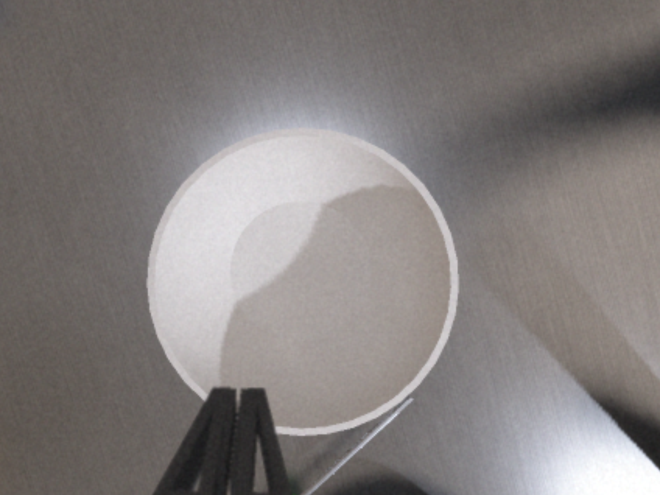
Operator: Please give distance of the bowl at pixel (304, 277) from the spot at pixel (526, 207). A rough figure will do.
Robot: 11 cm
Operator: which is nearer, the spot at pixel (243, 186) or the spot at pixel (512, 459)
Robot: The spot at pixel (243, 186)
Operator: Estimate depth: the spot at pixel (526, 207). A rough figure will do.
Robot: 24 cm
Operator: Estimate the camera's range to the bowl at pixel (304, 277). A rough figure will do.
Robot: 24 cm
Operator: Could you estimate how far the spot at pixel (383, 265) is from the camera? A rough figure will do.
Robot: 23 cm
